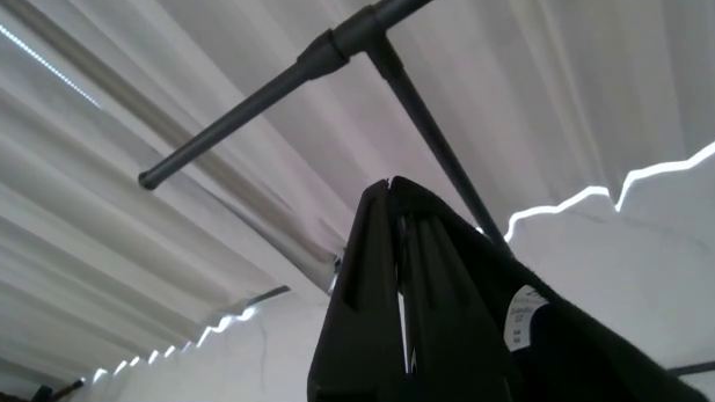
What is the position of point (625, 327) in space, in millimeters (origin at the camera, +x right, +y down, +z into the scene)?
(749, 353, 1034)

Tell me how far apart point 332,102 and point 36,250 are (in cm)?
153.0

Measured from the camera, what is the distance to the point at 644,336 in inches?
39.20

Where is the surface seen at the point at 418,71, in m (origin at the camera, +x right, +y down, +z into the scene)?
(0.178, -0.372, 1.078)

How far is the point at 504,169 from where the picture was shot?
1.315 metres

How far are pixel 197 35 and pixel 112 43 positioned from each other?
258mm

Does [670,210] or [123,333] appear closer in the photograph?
[670,210]

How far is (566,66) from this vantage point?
3.354 ft

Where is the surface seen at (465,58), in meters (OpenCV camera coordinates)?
(0.303, -0.399, 1.051)

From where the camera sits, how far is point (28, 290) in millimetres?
1860

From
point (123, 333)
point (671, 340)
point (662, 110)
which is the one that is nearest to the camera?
point (671, 340)

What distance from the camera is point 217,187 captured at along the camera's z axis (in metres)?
1.374

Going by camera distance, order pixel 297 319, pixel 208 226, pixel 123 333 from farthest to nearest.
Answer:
pixel 123 333 → pixel 297 319 → pixel 208 226

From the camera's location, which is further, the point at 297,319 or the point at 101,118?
the point at 297,319

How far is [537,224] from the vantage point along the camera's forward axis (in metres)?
1.394

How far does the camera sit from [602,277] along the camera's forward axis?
1.152 meters

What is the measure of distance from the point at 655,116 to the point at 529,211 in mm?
493

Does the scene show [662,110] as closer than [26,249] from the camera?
Yes

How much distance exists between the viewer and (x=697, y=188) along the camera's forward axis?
1150 mm

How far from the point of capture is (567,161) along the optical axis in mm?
1259

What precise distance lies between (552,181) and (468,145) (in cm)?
34.5

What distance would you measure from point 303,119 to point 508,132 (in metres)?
0.658

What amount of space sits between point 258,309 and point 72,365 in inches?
60.03
